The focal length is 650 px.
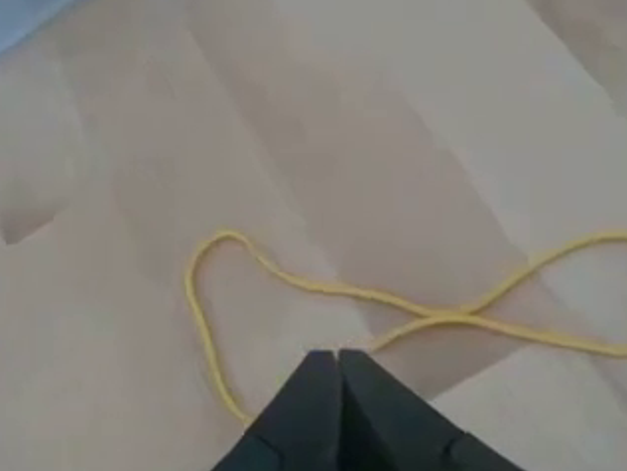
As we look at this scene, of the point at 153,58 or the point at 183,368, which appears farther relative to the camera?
the point at 153,58

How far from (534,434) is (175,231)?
12.2 cm

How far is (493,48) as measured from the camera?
20.7cm

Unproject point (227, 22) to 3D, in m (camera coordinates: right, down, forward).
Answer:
(-0.031, -0.075, 0.232)

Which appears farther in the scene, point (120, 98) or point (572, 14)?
point (120, 98)

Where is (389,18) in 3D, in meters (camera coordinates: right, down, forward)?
(0.025, -0.070, 0.219)

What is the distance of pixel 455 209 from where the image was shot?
0.632ft

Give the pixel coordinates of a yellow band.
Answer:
(495,314)

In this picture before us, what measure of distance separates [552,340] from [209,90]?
0.136 metres

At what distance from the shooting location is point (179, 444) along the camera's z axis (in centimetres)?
18.5

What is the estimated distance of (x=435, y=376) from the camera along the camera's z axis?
6.98 inches

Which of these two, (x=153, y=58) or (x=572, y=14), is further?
(x=153, y=58)

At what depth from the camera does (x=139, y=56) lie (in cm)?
23.5

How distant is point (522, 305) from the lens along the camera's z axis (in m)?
0.180

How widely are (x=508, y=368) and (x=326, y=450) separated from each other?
0.382 feet

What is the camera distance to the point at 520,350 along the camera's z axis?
0.576 feet

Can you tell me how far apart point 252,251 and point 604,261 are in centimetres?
9.9

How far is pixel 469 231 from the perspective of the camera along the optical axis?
19.0cm
